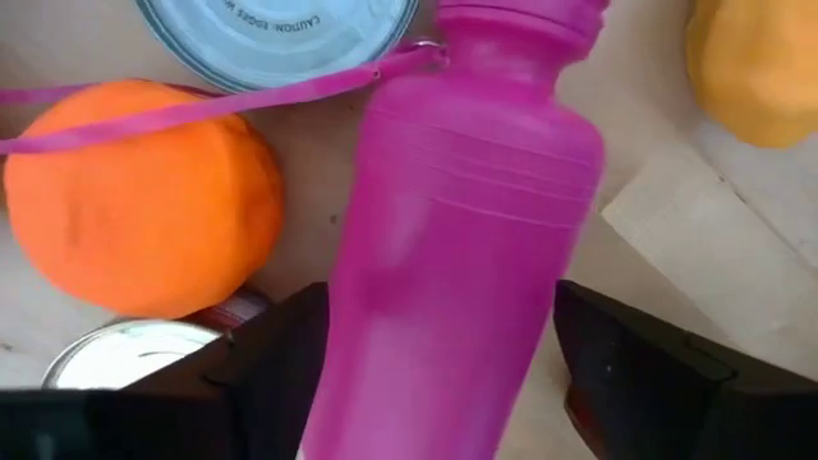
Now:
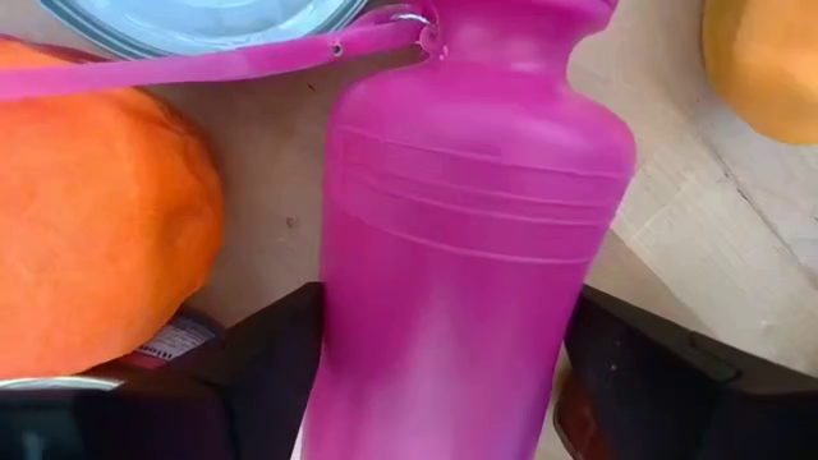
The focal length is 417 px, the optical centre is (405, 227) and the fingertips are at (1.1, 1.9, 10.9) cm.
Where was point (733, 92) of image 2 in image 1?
[710, 107]
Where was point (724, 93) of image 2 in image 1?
[705, 107]
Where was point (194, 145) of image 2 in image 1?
[265, 156]
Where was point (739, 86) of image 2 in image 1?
[712, 100]
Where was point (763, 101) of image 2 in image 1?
[733, 112]
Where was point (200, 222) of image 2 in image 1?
[268, 210]
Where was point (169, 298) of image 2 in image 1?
[241, 268]
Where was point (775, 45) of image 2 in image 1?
[731, 63]
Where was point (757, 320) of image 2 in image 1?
[769, 321]
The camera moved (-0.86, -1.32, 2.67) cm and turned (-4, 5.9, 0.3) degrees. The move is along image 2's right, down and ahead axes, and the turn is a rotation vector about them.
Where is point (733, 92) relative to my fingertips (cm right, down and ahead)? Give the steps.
In image 1: (710, 107)
Lens distortion: small
With the camera's turn undone = (710, 107) rotated by (4, -5.9, -0.3) degrees = (654, 82)
Shift in x = 654 - 733 = -79 px
Pixels from centre = 654 - 405 = 249 px
Depth = (focal length · move right - pixels from centre · move ahead) / shift = (417 · (-0.86) - 249 · 2.67) / (-79) = (-358.62 - 664.83) / (-79) = -1023.45 / (-79) = 13.0 cm
Right of the camera ≈ 10.4 cm
Down from the camera ≈ -4.2 cm
Offset = (right, down, depth) - fingertips = (10.4, -4.2, 13.0) - (1.1, 1.9, 10.9) = (9.3, -6.1, 2.1) cm
Between the fingers? no
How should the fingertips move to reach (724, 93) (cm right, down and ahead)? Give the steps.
In image 1: (705, 107)
Lens distortion: small
With the camera's turn undone = (705, 107) rotated by (4, -5.9, -0.3) degrees = (649, 82)
Shift in x = 649 - 724 = -75 px
Pixels from centre = 649 - 405 = 244 px
Depth = (focal length · move right - pixels from centre · move ahead) / shift = (417 · (-0.86) - 244 · 2.67) / (-75) = (-358.62 - 651.48) / (-75) = -1010.1 / (-75) = 13.5 cm
Right of the camera = (x - centre x) · depth / focal length = (724 - 405) · 13.5 / 417 = 10.3 cm
Down from the camera = (y - centre y) · depth / focal length = (93 - 227) · 13.5 / 417 = -4.3 cm
Offset = (right, down, depth) - fingertips = (10.3, -4.3, 13.5) - (1.1, 1.9, 10.9) = (9.2, -6.2, 2.6) cm
Between the fingers? no
